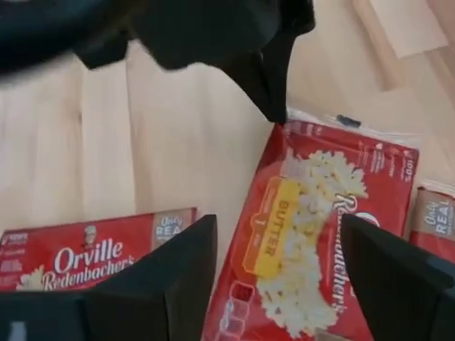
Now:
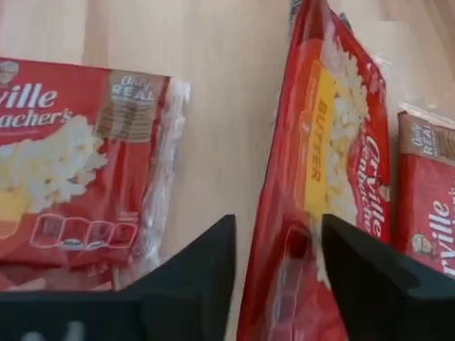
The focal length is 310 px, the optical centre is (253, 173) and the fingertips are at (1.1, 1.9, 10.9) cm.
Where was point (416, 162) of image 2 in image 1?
[424, 241]
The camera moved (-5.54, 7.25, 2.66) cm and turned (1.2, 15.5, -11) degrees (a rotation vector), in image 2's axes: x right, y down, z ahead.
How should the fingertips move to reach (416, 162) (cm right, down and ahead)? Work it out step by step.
In image 1: (424, 241)
Lens distortion: small
Without the rotation = (424, 241) rotated by (-1.2, -15.5, 11) degrees = (313, 262)
Shift in x = 313 - 416 = -103 px
Pixels from centre = 313 - 253 = 60 px
Depth = (focal length * move right - pixels from centre * move ahead) / shift = (310 * (-5.54) - 60 * 2.66) / (-103) = (-1717.4 - 159.6) / (-103) = -1877 / (-103) = 18.2 cm
Right of the camera = (x - centre x) * depth / focal length = (416 - 253) * 18.2 / 310 = 9.6 cm
Down from the camera = (y - centre y) * depth / focal length = (162 - 173) * 18.2 / 310 = -0.6 cm
From the fingertips = (right, down, depth) - fingertips = (9.6, -0.6, 18.2) - (1.1, 1.9, 10.9) = (8.5, -2.5, 7.3) cm
Would the fingertips close on that exact spot? no
